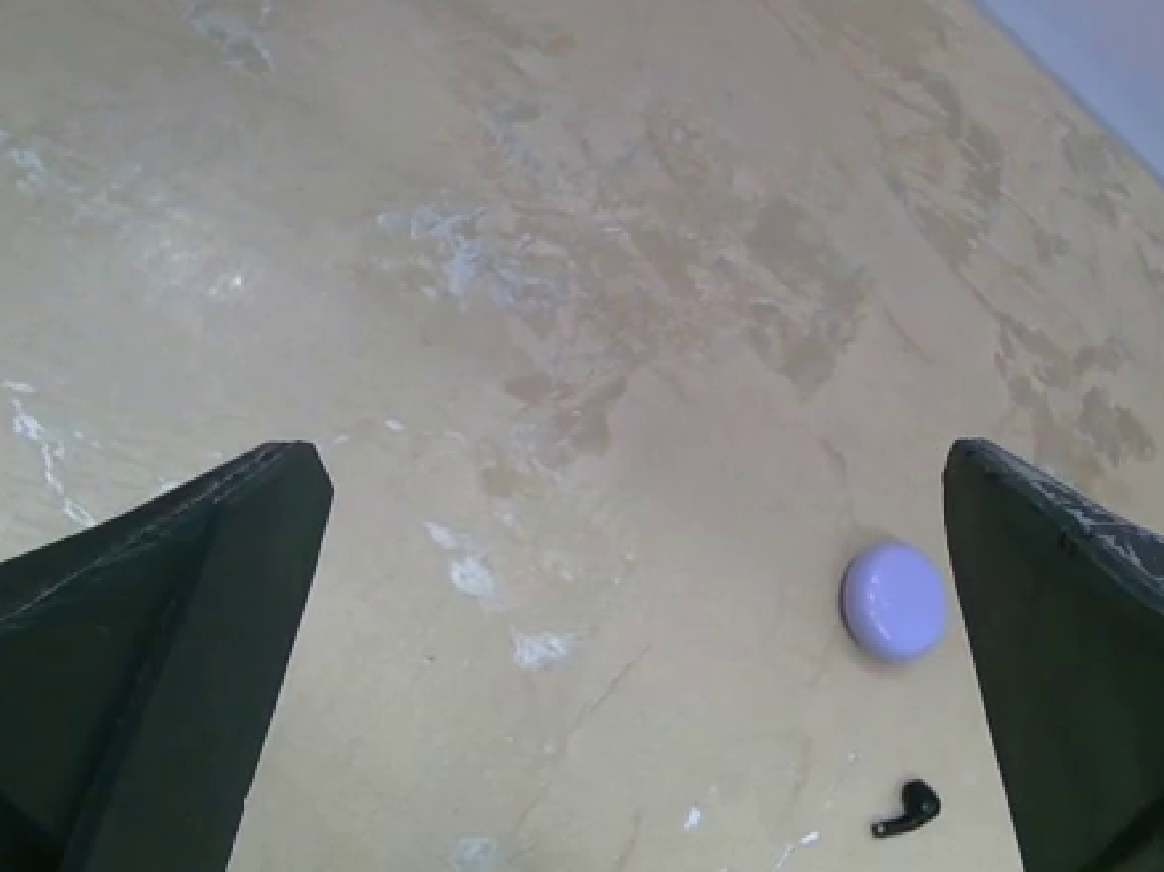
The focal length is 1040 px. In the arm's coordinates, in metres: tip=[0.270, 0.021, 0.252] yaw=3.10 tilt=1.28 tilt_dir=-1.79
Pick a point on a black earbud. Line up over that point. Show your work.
Black earbud: at (918, 796)
Going straight down, the gripper lands at: (289, 613)
Error right in the image ≈ 0.259 m
Error up in the image ≈ -0.062 m
Image right, in the arm's axes = (cos(yaw), sin(yaw)) = (cos(3.10), sin(3.10)) = (-0.999, 0.042)
Image up, in the arm's axes = (-sin(yaw), cos(yaw)) = (-0.042, -0.999)
Move = error right × image right + error up × image up = 0.259 × (-0.999, 0.042) + (-0.062) × (-0.042, -0.999) = (-0.256, 0.073) m
Goal = tip + move = (0.270, 0.021) + (-0.256, 0.073) = (0.014, 0.094) m
Distance to move = √((-0.256)² + 0.073²) = 0.266 m
Already lined up (within 0.02 m)? 0.266 ≥ 0.02, so no
